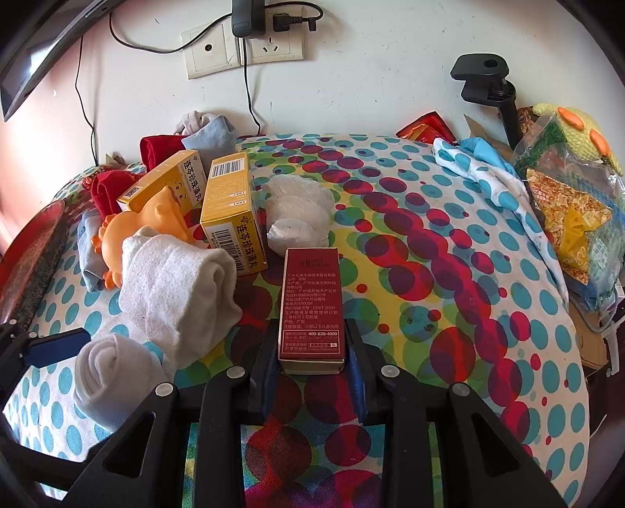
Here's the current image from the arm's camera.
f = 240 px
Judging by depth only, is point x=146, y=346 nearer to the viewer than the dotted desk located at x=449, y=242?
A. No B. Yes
B.
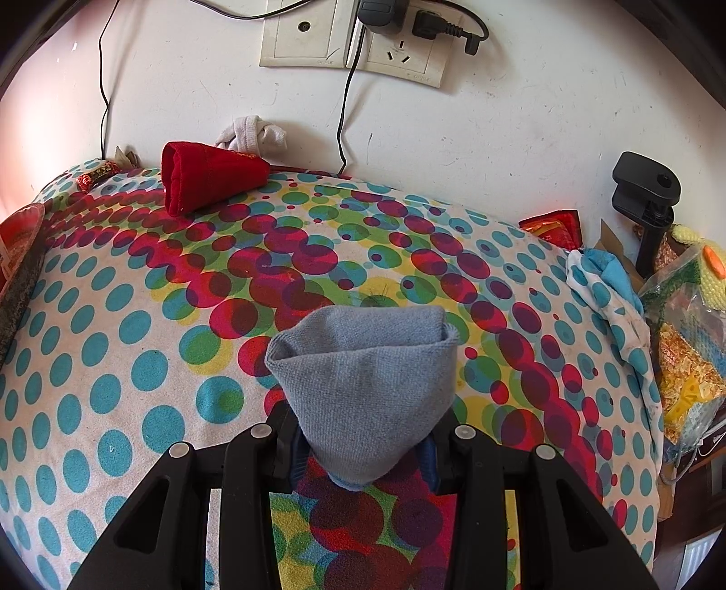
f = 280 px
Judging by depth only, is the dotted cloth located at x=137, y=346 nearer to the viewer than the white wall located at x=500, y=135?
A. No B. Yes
B.
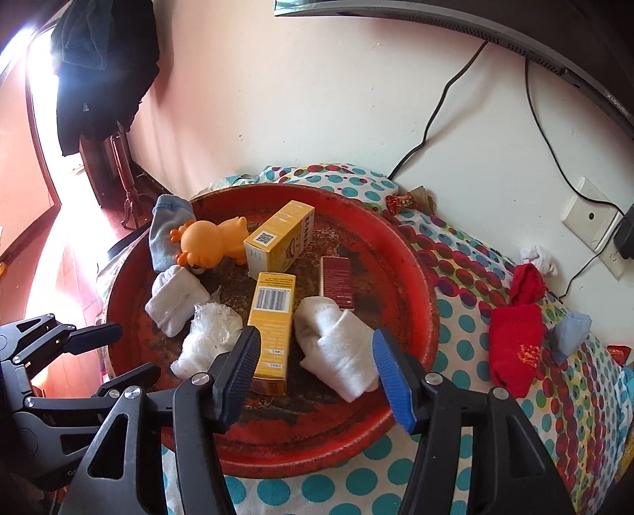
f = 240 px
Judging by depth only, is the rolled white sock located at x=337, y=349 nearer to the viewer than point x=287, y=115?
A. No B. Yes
B.
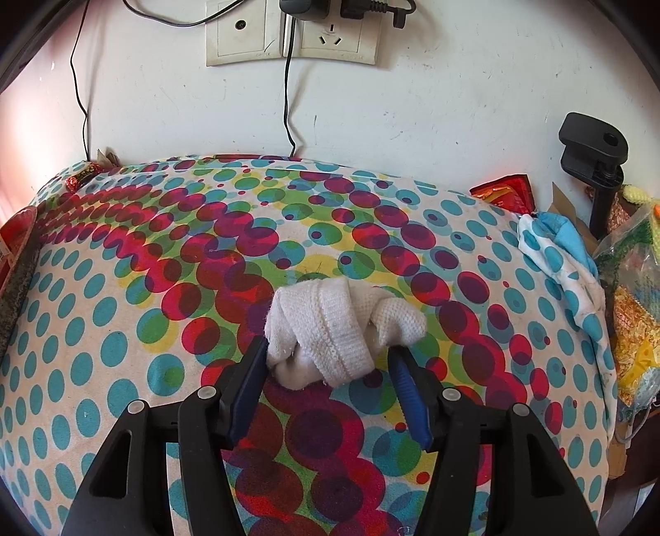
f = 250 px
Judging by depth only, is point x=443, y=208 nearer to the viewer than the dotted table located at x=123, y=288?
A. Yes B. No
B.
